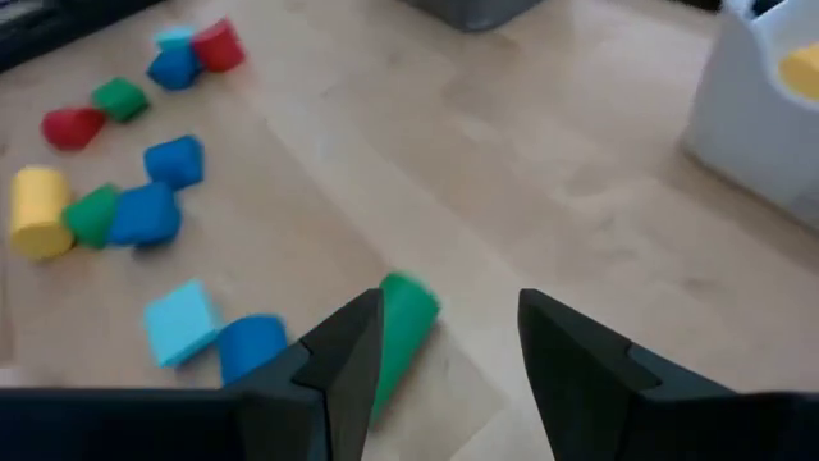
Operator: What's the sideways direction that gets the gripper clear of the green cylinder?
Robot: Right.
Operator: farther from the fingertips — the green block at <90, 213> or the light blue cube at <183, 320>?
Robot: The green block.
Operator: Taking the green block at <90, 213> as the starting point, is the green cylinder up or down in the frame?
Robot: Down.
